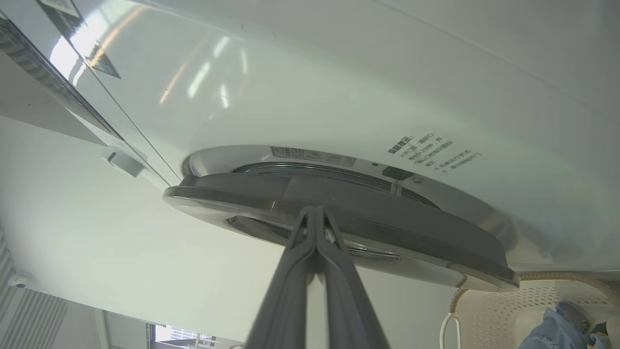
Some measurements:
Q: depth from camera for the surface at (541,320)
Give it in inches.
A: 16.4
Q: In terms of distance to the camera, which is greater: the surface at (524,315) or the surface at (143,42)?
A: surface at (524,315)
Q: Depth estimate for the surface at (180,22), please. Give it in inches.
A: 3.9
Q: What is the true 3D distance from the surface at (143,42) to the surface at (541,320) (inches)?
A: 26.9
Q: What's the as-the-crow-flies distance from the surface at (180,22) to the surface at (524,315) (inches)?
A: 26.1
